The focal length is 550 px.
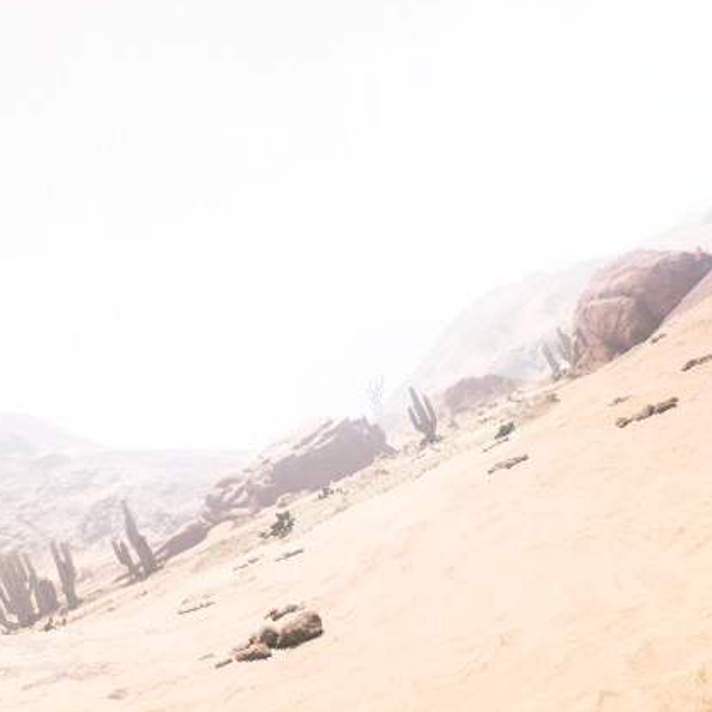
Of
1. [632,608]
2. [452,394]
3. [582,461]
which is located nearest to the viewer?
[632,608]

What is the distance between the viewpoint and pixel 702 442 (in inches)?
174

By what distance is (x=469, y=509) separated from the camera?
241 inches

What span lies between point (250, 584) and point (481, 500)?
149 inches

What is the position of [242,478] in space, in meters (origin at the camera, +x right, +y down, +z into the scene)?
(-8.36, 9.28, 40.70)

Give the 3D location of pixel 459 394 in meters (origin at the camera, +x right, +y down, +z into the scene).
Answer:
(9.31, 3.63, 48.11)

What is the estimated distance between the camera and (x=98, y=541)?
62217 millimetres

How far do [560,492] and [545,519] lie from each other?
718mm

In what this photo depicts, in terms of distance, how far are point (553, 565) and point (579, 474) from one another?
237 cm

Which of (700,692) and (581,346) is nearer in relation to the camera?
(700,692)

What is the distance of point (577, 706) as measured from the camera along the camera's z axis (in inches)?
63.8

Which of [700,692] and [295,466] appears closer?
[700,692]

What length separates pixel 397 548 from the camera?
228 inches

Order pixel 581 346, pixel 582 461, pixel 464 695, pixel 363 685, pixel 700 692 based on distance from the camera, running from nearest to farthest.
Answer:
pixel 700 692 → pixel 464 695 → pixel 363 685 → pixel 582 461 → pixel 581 346

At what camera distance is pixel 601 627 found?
218 centimetres

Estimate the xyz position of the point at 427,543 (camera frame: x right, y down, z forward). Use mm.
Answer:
(736, 1940, 5460)

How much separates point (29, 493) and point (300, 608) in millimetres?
79236

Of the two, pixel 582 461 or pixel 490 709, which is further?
pixel 582 461

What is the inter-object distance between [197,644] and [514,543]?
9.09 ft

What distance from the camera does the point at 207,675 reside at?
3362 millimetres

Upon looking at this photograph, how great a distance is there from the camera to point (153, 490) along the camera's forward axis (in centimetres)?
7069

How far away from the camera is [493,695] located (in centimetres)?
191

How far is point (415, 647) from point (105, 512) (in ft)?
235
